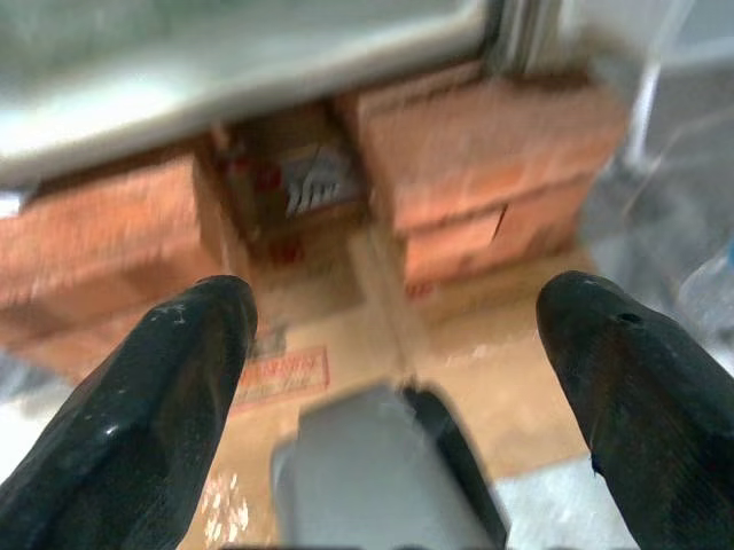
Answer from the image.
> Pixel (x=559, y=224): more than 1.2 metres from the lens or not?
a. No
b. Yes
a
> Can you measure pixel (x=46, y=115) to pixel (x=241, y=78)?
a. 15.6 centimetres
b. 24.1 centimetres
a
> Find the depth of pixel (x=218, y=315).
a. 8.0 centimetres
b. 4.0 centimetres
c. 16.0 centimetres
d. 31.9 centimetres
a
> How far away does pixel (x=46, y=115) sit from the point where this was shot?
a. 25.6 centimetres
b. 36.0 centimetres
b
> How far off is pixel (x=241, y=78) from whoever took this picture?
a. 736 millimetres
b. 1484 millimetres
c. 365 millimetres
c
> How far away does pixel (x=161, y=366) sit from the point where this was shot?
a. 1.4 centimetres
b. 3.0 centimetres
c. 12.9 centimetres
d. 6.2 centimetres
d
